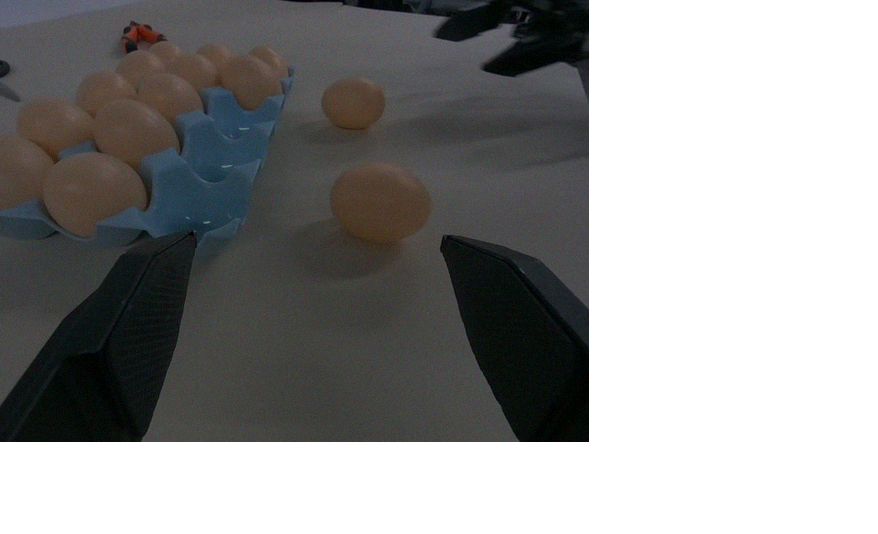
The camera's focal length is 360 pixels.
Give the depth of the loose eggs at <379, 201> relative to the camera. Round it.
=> 17 cm
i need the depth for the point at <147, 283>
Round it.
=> 7 cm
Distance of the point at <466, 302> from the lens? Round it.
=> 9 cm
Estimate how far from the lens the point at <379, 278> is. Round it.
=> 17 cm
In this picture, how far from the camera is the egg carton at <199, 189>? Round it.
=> 19 cm
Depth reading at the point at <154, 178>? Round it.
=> 18 cm
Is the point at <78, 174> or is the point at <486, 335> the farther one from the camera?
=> the point at <78, 174>
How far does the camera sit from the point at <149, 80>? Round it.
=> 23 cm
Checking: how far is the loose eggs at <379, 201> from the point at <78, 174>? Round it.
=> 14 cm
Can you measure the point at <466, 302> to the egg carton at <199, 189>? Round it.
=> 14 cm
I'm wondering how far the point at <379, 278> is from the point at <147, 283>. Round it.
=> 13 cm
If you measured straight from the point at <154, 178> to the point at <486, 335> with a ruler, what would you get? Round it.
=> 16 cm
